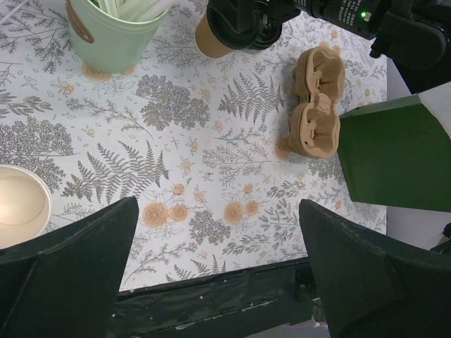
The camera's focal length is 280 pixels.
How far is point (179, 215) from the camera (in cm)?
46.6
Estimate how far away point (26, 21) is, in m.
0.364
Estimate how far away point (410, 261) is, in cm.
6.6
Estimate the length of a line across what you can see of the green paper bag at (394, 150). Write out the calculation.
Real size ~ 22.1 cm
Endpoints: (394, 100), (394, 205)
Apparent size = 205 - 100 = 105 px
